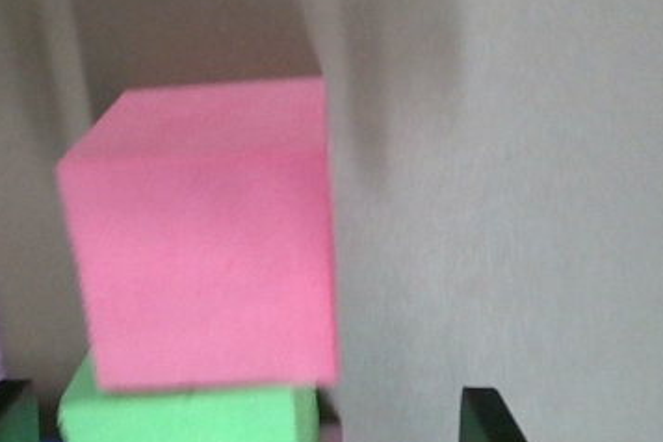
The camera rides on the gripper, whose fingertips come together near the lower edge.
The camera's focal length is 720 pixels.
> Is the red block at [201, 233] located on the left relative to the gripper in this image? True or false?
true
